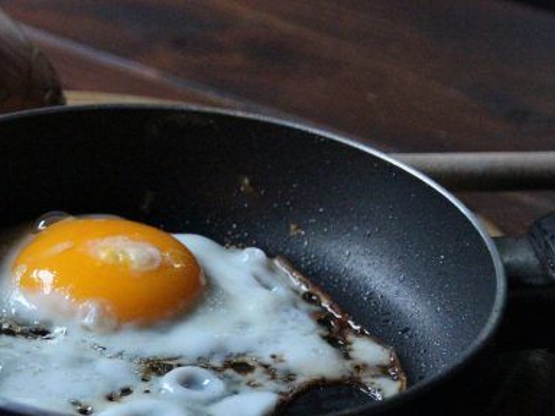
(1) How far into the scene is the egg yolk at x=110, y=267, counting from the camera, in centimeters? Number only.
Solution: 44.3
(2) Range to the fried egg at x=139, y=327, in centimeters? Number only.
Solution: 43.7
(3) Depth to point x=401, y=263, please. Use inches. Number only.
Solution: 18.1
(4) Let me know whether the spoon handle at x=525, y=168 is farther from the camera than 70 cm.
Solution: No.
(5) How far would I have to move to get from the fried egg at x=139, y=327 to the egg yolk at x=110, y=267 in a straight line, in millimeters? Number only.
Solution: 18
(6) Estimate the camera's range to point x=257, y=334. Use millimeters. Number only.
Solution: 439
